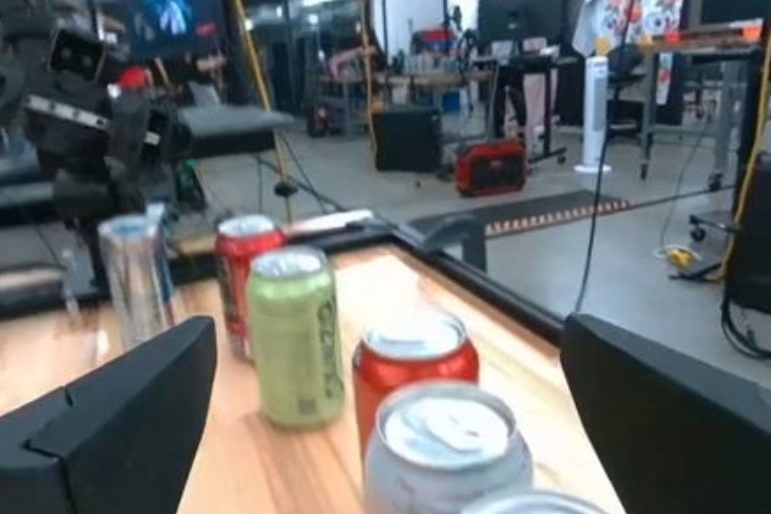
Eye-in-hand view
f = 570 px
Can u tell how long the green can near 289,287 is
Give it in millimetres. A rough figure will do. Reply in plain English. Answer: Roughly 130mm at its longest.
Please work out how wide the green can near 289,287 is. Give it in millimetres. A rough figure will do. Reply in plain English. Answer: About 63mm.
Camera distance of the red can near 250,234, in millimetres? A rough figure will do. Reply in plain English. Answer: Its depth is about 487mm.
Which of the silver can near 446,447 and the green can near 289,287 is the camera farther from? Reply in plain English. Answer: Farther: the green can
